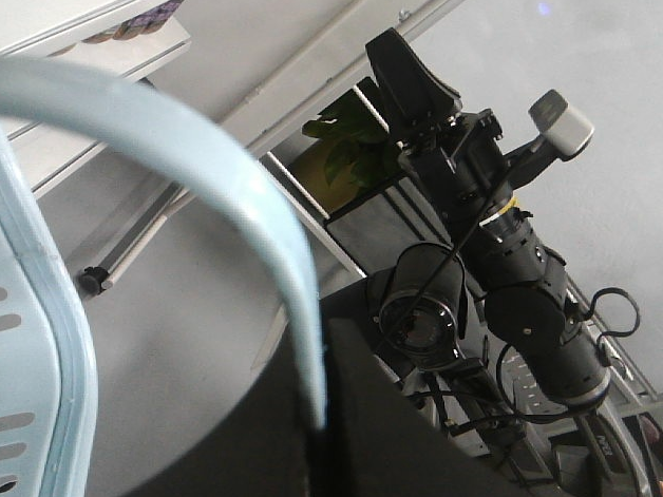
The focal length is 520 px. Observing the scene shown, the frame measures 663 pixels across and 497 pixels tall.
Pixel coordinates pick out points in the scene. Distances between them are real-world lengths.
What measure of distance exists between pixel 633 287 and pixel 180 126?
1.361 metres

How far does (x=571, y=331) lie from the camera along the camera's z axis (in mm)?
410

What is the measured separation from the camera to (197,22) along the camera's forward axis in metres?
1.380

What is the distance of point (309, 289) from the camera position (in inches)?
3.51

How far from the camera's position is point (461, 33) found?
3.163ft

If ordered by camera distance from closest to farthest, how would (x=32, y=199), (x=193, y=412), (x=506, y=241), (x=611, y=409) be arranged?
1. (x=32, y=199)
2. (x=506, y=241)
3. (x=611, y=409)
4. (x=193, y=412)

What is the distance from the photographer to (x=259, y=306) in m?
1.642

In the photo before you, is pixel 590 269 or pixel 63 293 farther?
pixel 590 269

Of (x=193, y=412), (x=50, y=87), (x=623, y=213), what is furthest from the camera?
(x=193, y=412)

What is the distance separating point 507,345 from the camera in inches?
17.20

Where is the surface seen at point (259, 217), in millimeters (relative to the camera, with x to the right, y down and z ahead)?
(-11, -5, 81)

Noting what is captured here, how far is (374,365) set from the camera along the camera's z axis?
3.81 inches

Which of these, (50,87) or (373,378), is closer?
(50,87)

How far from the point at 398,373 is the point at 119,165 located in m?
1.244

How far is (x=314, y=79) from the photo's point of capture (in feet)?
4.581

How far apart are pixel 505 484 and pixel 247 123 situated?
1.532 m

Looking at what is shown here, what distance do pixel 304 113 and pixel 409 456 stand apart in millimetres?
1090

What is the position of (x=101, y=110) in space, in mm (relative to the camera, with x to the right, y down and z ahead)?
(-32, -19, 71)

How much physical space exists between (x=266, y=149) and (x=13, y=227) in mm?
972

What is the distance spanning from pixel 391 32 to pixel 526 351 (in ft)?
0.870

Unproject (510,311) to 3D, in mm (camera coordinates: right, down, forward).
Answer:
(137, 48, 407)

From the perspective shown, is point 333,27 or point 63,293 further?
point 333,27

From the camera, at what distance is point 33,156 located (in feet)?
3.465
